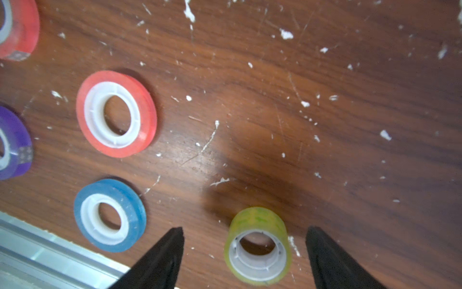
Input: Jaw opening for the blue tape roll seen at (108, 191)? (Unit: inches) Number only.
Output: 2.2
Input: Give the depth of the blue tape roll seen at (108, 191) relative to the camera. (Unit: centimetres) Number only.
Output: 12.0
